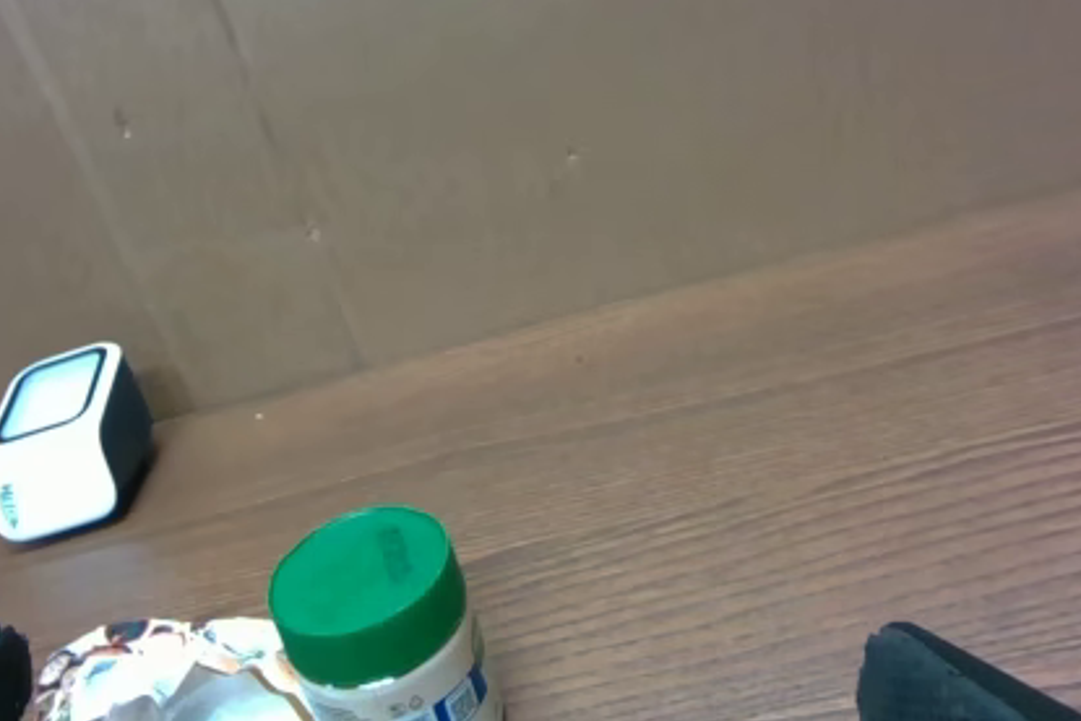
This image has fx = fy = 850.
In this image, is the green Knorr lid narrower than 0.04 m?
no

